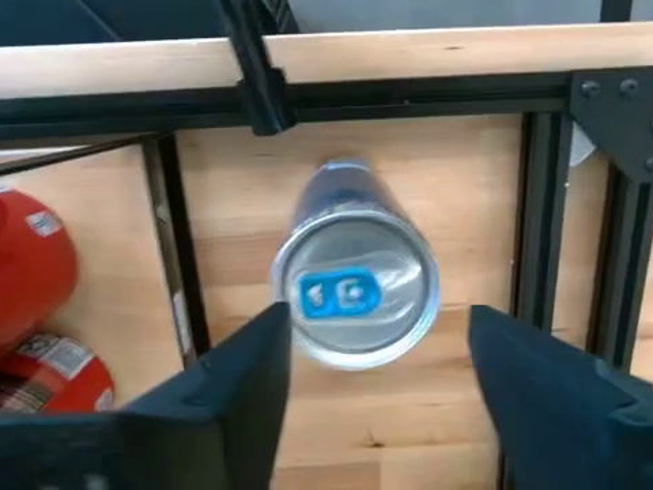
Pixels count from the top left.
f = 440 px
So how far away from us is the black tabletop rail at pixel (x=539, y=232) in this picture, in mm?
It's about 249 millimetres away.
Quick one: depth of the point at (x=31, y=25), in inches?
10.2 inches.
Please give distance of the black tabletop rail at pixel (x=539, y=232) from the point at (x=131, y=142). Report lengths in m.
~0.222 metres
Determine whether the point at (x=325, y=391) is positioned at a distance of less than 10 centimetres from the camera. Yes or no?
no
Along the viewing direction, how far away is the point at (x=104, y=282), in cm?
It's roughly 23.3 centimetres from the lens.
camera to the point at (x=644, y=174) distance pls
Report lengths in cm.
Approximately 23.2 centimetres.
